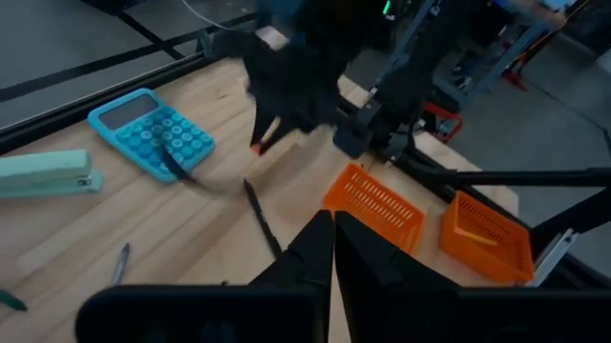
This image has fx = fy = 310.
Input: Can you estimate how long the blue calculator is? [centimetres]
Output: 15.9 cm
